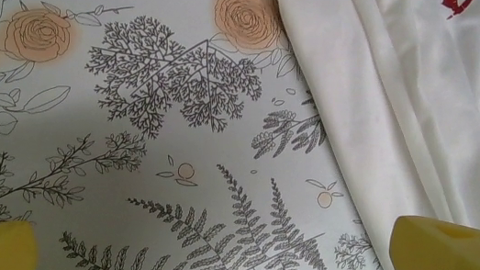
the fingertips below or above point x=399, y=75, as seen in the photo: below
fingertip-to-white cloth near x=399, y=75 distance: 17.8 cm
